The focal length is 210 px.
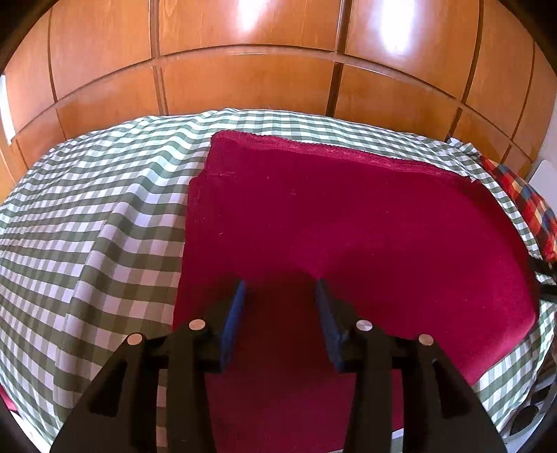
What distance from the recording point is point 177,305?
0.117 metres

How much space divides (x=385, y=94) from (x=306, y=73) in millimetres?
193

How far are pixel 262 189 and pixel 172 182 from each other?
0.380 ft

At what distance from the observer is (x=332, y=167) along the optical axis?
0.632 ft

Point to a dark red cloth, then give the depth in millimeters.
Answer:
(348, 223), 157 millimeters

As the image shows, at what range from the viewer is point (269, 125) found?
311 mm

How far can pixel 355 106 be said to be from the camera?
1.328ft

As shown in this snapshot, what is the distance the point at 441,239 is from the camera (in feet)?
0.500

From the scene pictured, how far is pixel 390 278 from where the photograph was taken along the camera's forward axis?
133 mm

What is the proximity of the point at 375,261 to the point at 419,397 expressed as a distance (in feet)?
0.348

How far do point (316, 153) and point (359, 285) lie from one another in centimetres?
13.7

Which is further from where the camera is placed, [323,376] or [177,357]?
[323,376]

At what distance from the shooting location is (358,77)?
35.0 centimetres

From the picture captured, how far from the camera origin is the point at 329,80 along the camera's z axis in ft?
1.186

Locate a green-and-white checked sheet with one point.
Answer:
[87, 227]

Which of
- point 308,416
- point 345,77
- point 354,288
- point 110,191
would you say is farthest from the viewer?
point 345,77

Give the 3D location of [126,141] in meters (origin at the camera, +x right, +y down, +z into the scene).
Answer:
(-0.265, -0.168, 0.287)

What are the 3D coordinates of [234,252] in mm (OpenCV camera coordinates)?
(-27, 10, 138)

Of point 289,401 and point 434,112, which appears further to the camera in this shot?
point 434,112
